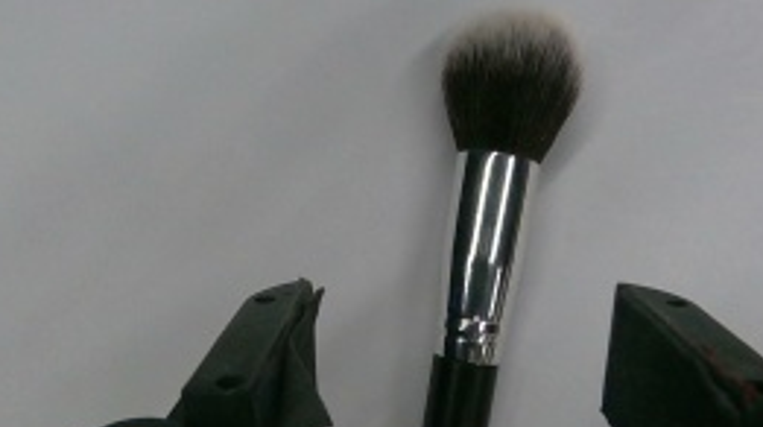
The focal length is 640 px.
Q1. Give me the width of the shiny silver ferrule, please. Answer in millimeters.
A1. 18

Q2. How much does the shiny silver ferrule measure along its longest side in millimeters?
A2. 50

